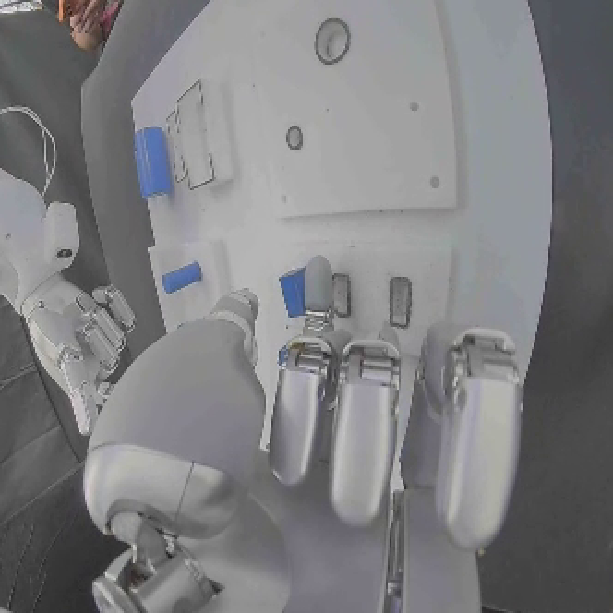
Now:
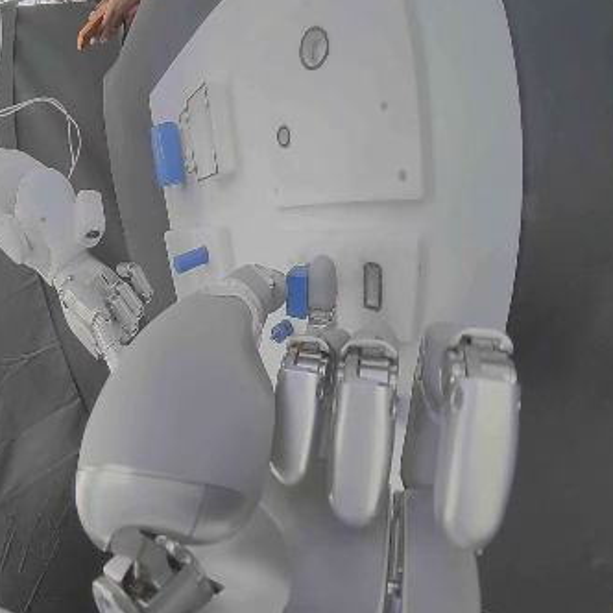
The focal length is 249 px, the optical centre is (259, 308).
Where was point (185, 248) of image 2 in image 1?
[174, 265]
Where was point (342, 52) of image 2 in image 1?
[366, 47]
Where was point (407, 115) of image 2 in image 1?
[440, 117]
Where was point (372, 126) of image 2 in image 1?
[401, 128]
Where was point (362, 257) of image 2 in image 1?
[388, 271]
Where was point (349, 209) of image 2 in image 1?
[371, 219]
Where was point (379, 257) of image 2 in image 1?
[407, 271]
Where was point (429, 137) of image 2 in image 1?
[460, 142]
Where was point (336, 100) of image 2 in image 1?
[359, 98]
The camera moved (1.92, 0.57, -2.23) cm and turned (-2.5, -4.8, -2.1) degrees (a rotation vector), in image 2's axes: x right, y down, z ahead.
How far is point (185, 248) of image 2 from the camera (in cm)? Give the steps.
In image 1: (174, 265)
Lens distortion: too large to triangulate
Depth by eye ≈ 29.7 cm
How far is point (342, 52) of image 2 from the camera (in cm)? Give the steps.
In image 1: (366, 47)
Lens distortion: too large to triangulate
Depth by eye ≈ 10.5 cm
